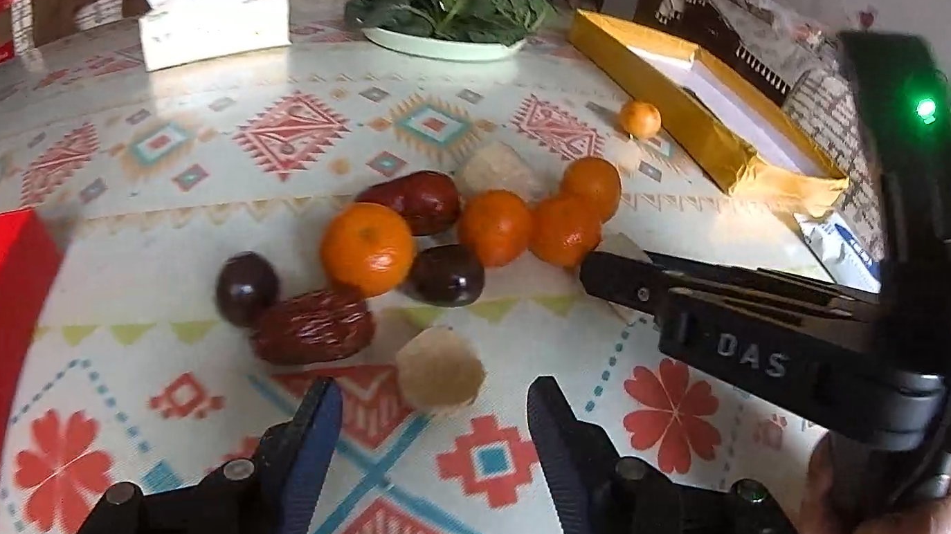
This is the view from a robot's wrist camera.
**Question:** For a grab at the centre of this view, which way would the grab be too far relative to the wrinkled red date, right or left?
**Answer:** right

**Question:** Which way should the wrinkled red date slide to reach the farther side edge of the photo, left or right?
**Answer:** right

